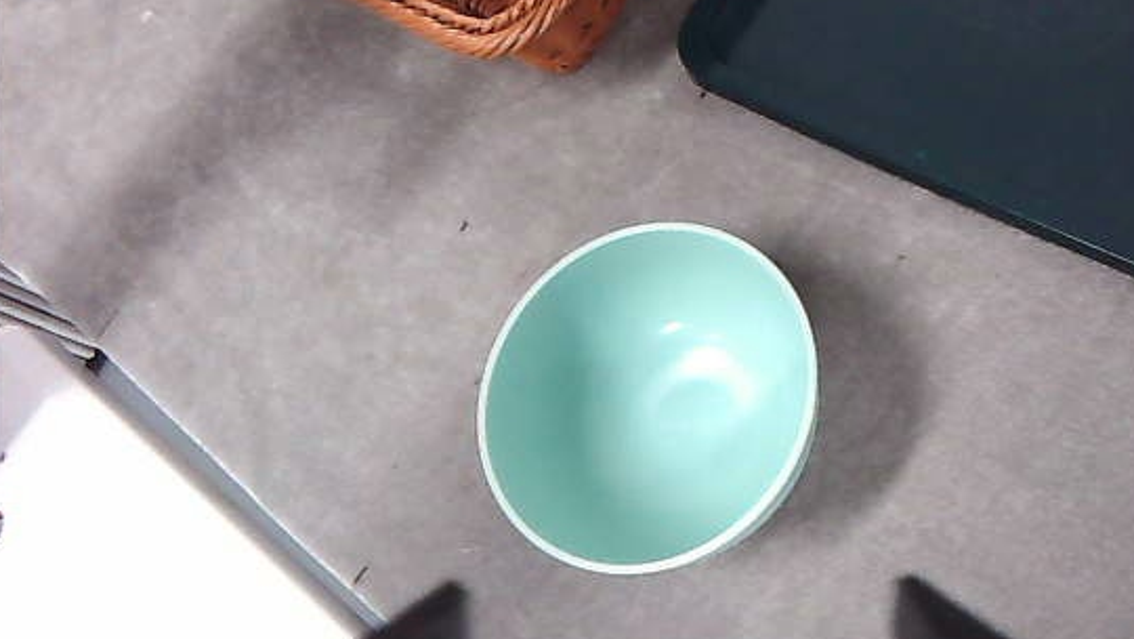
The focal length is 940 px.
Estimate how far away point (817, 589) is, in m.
0.323
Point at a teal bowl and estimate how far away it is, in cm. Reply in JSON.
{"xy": [647, 404], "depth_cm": 36.7}
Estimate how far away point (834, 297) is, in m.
0.356
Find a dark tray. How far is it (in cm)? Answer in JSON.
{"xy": [1090, 59], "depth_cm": 34.4}
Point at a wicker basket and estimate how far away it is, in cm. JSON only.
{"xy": [540, 1], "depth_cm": 37.0}
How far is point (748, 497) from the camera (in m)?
0.328
